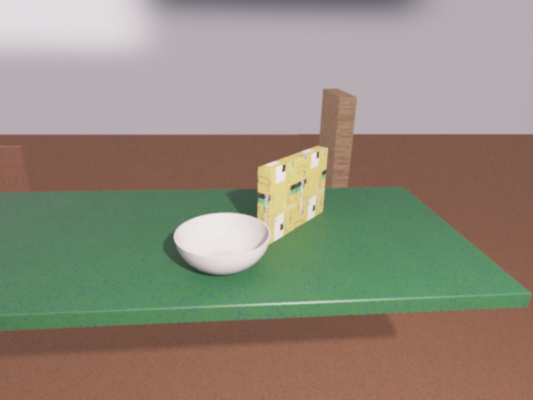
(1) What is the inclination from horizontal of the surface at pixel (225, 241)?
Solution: 39 deg.
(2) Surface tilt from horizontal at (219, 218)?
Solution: 77 deg.
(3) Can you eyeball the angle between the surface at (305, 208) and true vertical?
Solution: 0 deg.
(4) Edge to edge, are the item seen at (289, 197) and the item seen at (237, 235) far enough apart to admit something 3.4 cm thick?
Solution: No.
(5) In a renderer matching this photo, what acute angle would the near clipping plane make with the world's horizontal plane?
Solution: 68 deg.
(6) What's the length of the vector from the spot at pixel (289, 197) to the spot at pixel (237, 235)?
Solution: 13.1 cm.
